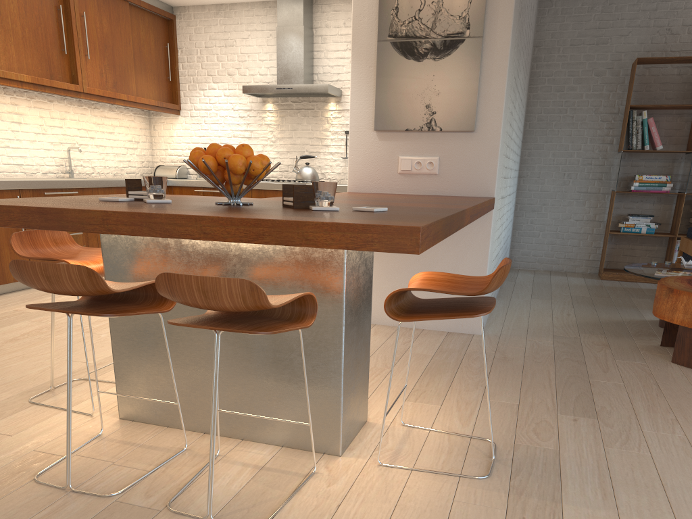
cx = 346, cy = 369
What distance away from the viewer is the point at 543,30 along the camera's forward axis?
20.6 ft

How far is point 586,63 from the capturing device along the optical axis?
6.24 m

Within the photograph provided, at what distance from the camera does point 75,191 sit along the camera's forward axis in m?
5.50

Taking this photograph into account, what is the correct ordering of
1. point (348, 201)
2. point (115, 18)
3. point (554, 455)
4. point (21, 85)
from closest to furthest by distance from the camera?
point (554, 455) → point (348, 201) → point (21, 85) → point (115, 18)

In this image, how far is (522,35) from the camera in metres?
4.46

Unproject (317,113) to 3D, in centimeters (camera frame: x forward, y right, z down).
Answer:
(667, -33, -289)

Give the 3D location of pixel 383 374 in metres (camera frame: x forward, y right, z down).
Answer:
(3.24, 0.21, 0.03)

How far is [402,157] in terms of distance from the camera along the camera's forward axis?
12.8 ft

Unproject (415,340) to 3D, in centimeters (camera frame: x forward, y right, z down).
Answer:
(392, 47, -19)

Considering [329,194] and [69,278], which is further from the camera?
[329,194]

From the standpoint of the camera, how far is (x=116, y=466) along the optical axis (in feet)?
7.11

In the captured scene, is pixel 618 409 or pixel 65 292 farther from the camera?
pixel 618 409

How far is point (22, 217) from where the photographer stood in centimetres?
192

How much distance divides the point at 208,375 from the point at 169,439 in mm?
310

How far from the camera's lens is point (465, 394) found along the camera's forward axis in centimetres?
296

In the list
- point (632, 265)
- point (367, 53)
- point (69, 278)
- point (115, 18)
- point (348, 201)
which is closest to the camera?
point (69, 278)

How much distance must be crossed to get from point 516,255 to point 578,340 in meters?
3.27

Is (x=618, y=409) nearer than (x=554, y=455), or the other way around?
(x=554, y=455)

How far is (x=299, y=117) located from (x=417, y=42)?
3366mm

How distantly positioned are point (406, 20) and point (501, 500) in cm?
306

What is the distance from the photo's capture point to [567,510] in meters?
1.96

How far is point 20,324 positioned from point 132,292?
2.40 metres

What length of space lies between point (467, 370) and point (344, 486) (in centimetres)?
149
